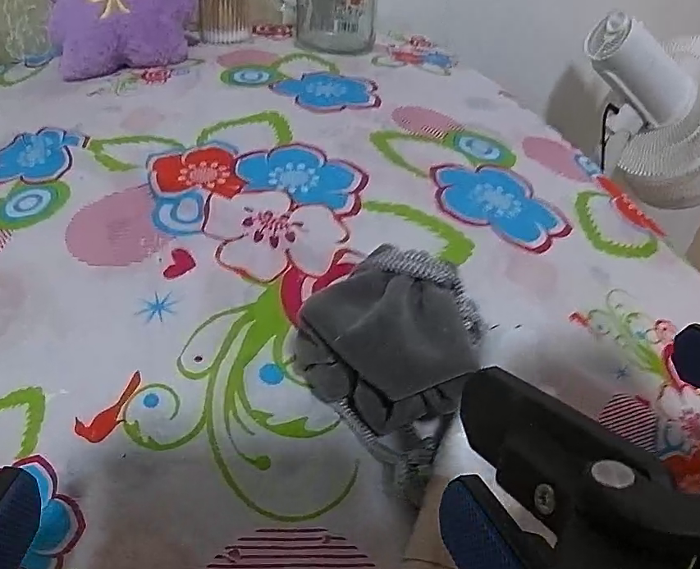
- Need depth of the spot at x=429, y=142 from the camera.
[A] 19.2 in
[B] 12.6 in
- B
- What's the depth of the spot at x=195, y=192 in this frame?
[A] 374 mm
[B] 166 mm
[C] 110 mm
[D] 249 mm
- D
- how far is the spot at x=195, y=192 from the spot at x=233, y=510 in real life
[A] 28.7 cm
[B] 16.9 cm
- B
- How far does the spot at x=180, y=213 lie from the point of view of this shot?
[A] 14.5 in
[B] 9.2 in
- B
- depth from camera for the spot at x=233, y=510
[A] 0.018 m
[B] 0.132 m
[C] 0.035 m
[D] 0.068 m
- B
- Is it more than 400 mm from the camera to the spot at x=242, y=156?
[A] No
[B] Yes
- A
